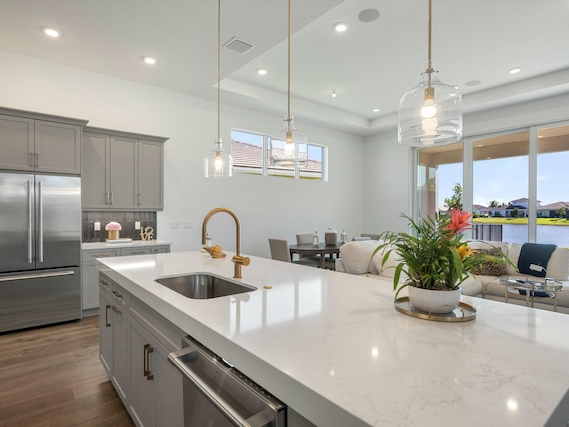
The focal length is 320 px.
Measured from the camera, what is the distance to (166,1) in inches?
110

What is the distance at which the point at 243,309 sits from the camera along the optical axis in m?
1.25

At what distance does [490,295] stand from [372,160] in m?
4.49

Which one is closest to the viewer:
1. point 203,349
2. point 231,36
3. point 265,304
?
point 203,349

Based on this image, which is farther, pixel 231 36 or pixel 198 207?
pixel 198 207

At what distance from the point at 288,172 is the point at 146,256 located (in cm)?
421

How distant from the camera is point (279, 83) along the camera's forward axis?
5285 mm

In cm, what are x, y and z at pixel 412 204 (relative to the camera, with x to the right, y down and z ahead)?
(281, -20, 719)

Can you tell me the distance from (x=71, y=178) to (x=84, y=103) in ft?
3.85

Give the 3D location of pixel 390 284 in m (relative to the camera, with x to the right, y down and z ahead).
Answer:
(0.58, 0.39, 1.79)

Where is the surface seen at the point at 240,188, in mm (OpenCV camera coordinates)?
(-788, -446, 5739)

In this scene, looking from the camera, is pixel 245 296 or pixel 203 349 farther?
pixel 245 296

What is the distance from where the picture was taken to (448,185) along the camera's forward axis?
6.68 meters

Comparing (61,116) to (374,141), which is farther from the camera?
(374,141)

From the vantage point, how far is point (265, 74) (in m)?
4.93

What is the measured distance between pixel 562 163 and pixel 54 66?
7.58m

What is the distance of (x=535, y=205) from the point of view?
5.53m

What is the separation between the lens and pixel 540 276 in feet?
13.7

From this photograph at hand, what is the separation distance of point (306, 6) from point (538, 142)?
4949 mm

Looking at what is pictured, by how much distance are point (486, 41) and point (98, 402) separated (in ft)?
17.4

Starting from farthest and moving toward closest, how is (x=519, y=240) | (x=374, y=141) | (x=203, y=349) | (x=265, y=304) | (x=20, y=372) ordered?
(x=374, y=141)
(x=519, y=240)
(x=20, y=372)
(x=265, y=304)
(x=203, y=349)

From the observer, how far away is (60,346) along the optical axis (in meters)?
3.08

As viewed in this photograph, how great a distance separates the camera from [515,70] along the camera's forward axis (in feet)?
15.7
